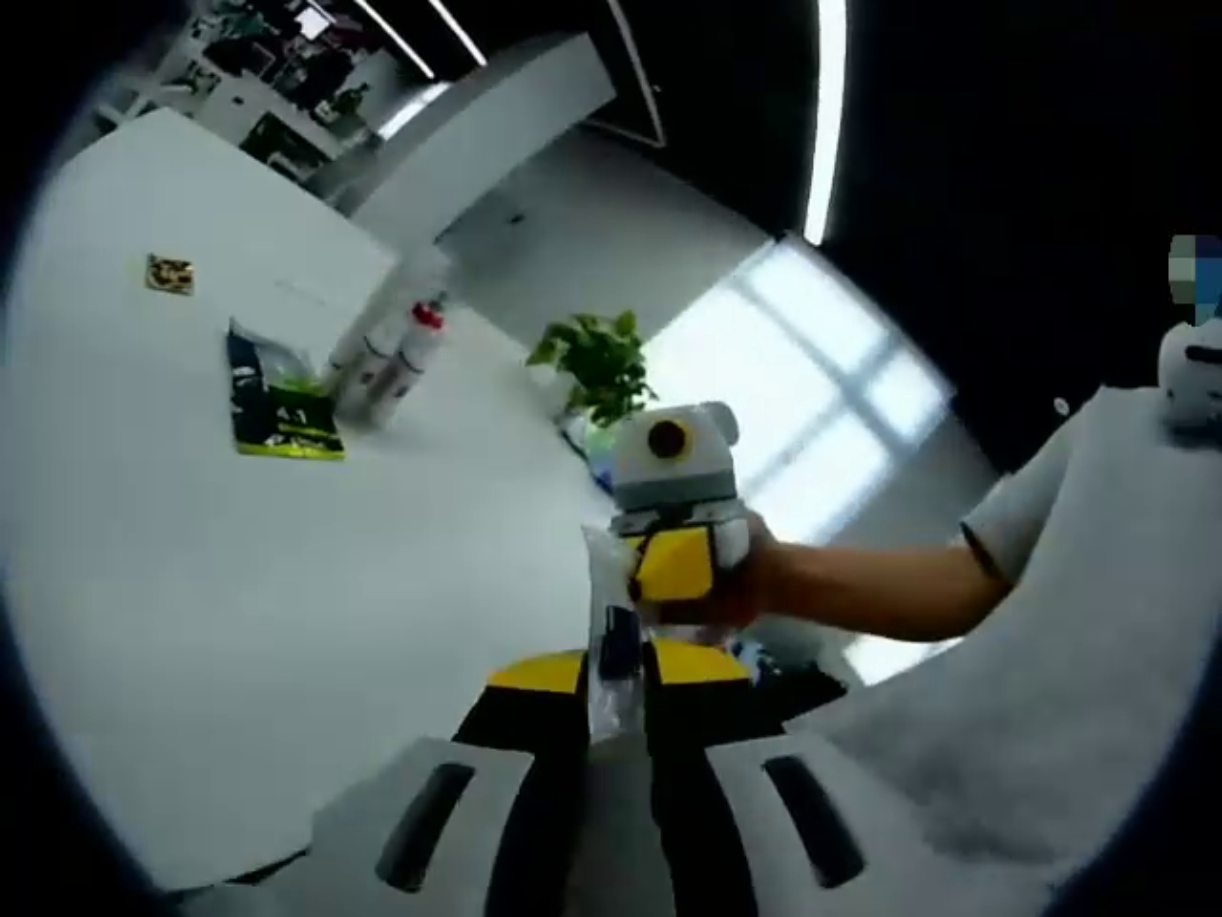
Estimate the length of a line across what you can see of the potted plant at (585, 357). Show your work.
Real size ≈ 37.5 cm
Opposite edges: (574, 315), (604, 426)
Size in the image = √((604 - 574)² + (426 - 315)²) = 115 px
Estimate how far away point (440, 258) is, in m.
0.328
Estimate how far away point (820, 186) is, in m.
1.643
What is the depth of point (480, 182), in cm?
230.2
